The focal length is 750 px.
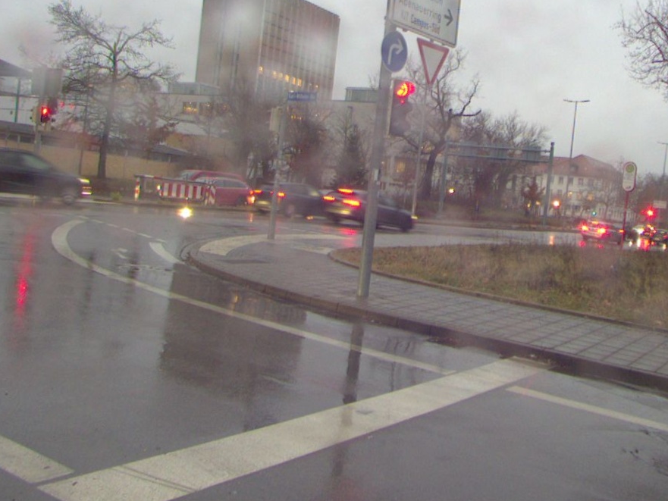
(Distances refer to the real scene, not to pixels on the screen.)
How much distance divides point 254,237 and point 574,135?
193 feet

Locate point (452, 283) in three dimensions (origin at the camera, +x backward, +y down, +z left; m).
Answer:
(-12.89, 0.55, -2.06)

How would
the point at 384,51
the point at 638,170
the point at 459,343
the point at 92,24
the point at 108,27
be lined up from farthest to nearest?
1. the point at 108,27
2. the point at 92,24
3. the point at 638,170
4. the point at 384,51
5. the point at 459,343

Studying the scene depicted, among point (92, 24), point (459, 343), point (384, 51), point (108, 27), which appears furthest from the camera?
point (108, 27)

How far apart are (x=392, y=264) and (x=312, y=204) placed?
17500 mm

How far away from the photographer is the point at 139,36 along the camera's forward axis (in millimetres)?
55900

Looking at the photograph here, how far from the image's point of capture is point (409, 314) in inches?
398

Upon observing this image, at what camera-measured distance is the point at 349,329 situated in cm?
920

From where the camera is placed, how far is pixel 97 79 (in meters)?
51.6

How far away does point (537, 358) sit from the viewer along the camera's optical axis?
8625mm

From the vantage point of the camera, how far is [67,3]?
168 ft

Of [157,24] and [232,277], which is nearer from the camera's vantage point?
[232,277]

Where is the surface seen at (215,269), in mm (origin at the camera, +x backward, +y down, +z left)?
(-12831, 295, 1967)

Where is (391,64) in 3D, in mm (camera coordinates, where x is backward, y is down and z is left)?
(-10900, -2638, -865)

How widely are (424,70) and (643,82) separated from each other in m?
16.7

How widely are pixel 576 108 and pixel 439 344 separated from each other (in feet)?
220

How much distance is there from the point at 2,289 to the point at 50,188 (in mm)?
15937

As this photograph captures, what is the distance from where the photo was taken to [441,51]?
37.6 ft

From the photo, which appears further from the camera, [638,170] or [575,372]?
[638,170]

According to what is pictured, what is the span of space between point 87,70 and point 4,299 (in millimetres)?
48708

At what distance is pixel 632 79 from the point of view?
23.9 m

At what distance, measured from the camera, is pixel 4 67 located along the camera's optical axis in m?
75.7
